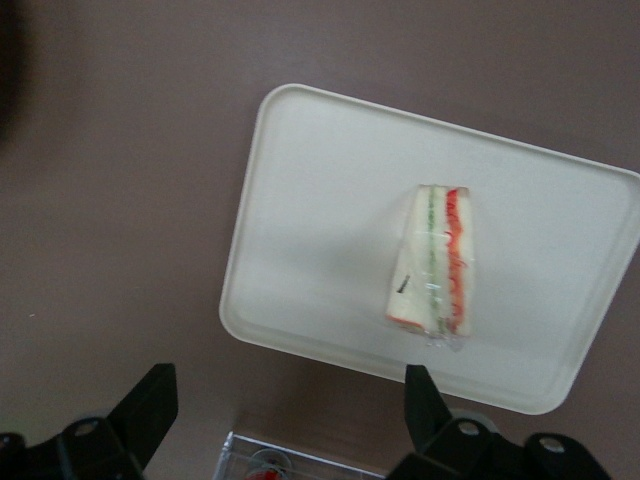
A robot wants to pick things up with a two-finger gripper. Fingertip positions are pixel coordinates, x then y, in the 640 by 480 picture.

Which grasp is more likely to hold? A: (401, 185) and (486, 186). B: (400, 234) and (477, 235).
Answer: B

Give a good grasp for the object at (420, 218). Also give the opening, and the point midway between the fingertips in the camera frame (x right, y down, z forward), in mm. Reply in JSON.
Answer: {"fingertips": [[390, 267], [483, 278]], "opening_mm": 87, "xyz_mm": [108, 26, 366]}

